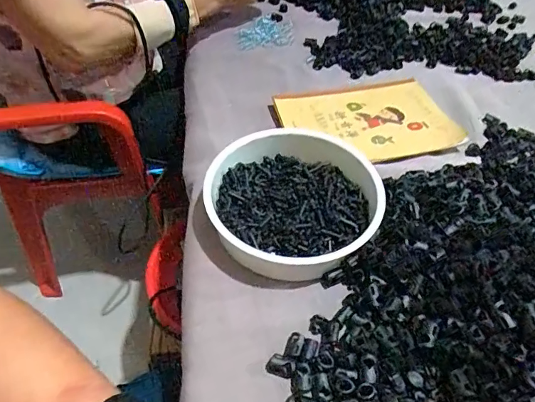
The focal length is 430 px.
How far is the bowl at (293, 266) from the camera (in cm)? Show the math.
Edges: (203, 204), (385, 204)
Real size ≈ 17.5 cm
Size in the image = 385 - 203 = 182 px
Distance = focal length · real size / size in the image = 430 · 17.5 / 182 = 41.3 cm
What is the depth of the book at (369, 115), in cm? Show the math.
Edges: (272, 97), (466, 139)
Real size ≈ 24.7 cm
Size in the image = √((466 - 272)² + (139 - 97)²) = 198 px
Distance = focal length · real size / size in the image = 430 · 24.7 / 198 = 53.6 cm
